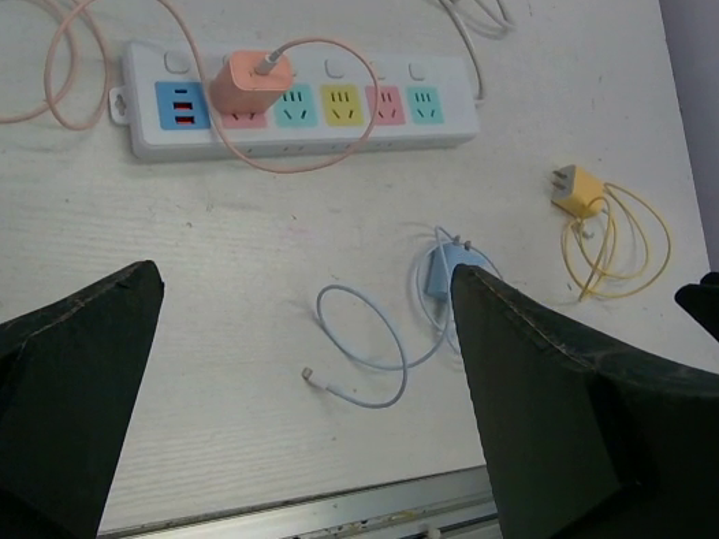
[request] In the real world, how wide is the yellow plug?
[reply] 0.056 m
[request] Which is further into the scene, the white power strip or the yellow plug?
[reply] the yellow plug
